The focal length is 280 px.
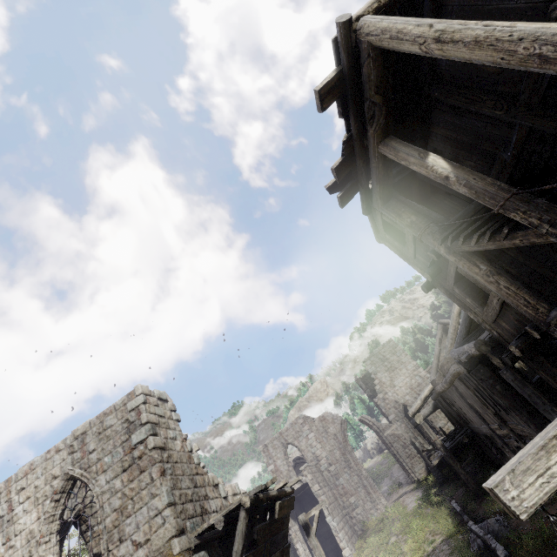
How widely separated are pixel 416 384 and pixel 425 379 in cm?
104

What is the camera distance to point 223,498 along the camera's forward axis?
421 inches

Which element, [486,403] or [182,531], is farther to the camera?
[486,403]

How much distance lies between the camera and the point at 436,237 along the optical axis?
23.8 ft

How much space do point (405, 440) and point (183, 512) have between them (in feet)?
82.3

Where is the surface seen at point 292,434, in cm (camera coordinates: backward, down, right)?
(-2983, 1673, 154)

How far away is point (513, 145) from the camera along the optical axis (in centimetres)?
630

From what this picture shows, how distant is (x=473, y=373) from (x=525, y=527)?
6.85 m

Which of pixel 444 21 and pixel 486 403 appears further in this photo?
pixel 486 403

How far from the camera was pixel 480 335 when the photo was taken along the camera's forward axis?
10047mm

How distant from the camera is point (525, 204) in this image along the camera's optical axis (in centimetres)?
454

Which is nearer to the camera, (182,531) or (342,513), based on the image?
(182,531)

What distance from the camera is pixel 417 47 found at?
4324 millimetres

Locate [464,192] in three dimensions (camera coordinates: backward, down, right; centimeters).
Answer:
(-533, -164, 356)

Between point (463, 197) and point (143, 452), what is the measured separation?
41.1ft

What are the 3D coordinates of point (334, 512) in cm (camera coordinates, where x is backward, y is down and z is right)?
(-2284, 1917, 460)

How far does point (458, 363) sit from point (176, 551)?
415 inches

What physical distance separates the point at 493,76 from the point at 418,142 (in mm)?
2692

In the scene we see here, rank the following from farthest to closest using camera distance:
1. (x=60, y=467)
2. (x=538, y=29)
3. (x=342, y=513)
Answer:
(x=342, y=513)
(x=60, y=467)
(x=538, y=29)

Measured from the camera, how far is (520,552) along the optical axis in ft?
29.9

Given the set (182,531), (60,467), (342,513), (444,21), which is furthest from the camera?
(342,513)

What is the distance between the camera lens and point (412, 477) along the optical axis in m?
25.0

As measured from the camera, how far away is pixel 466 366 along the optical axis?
32.7 feet
